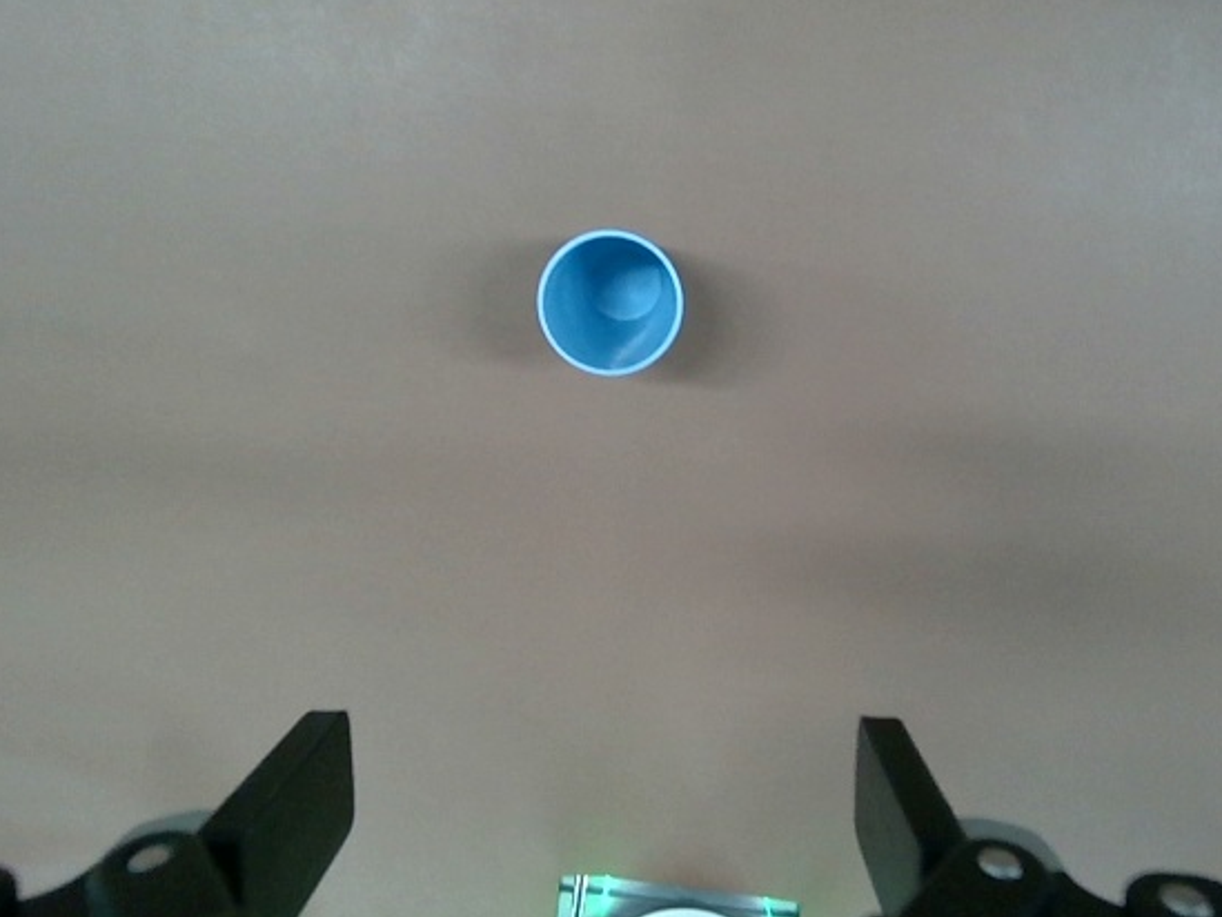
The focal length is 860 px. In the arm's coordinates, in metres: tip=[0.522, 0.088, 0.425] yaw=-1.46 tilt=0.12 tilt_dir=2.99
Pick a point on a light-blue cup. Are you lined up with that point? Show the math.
Light-blue cup: at (611, 290)
Going straight down, the gripper lands at: (666, 363)
Gap right in the picture ≈ -0.036 m
Gap up in the picture ≈ 0.049 m
Picture right, in the arm's axes = (cos(yaw), sin(yaw)) = (cos(-1.46), sin(-1.46)) = (0.111, -0.994)
Picture up, in the arm's axes = (-sin(yaw), cos(yaw)) = (0.994, 0.111)
Move = gap right · picture right + gap up · picture up = -0.036 · (0.111, -0.994) + 0.049 · (0.994, 0.111) = (0.045, 0.041) m
New position = tip + move = (0.522, 0.088) + (0.045, 0.041) = (0.567, 0.129) m
Length of the move = √(0.045² + 0.041²) = 0.061 m
Lined up (within 0.02 m)? 0.061 ≥ 0.02, so no
